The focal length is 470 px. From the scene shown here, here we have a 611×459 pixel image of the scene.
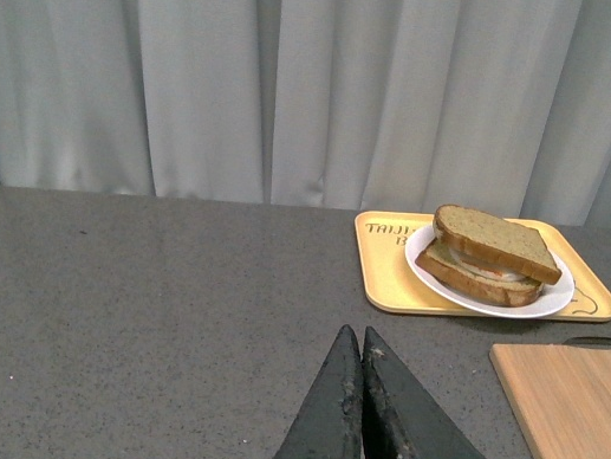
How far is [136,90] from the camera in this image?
68.7 centimetres

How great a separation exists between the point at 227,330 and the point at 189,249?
0.173 meters

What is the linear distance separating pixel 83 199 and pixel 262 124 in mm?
305

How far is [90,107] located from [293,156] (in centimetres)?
29.8

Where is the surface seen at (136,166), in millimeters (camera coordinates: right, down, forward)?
(-265, -98, 745)

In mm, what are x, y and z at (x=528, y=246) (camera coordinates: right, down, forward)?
(262, 20, 549)

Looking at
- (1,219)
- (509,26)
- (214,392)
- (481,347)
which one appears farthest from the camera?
(1,219)

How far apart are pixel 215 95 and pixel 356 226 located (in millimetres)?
271

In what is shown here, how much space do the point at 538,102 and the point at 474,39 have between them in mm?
130

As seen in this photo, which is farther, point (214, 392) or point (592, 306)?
point (592, 306)

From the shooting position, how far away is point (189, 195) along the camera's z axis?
2.476 ft

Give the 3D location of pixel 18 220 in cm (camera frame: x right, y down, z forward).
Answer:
(-40.9, -1.2, 67.1)

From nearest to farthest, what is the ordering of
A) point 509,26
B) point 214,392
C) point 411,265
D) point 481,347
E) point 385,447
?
point 385,447 < point 214,392 < point 481,347 < point 411,265 < point 509,26

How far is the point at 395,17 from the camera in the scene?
1.998 ft

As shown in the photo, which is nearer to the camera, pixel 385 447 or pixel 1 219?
pixel 385 447

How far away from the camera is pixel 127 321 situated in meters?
0.499

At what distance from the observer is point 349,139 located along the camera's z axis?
695mm

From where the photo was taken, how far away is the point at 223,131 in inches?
27.51

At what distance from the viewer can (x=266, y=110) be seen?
0.697m

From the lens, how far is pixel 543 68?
62.8 centimetres

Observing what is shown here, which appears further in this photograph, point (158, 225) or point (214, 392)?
point (158, 225)

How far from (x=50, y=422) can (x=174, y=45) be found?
47.8 centimetres

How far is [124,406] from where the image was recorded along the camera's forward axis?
40.2cm
